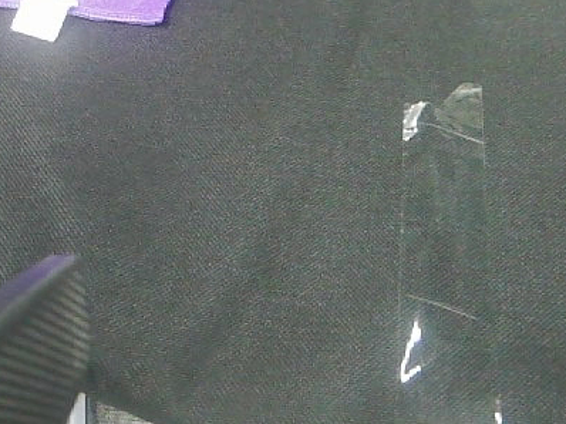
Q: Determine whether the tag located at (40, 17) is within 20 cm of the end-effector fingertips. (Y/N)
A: N.
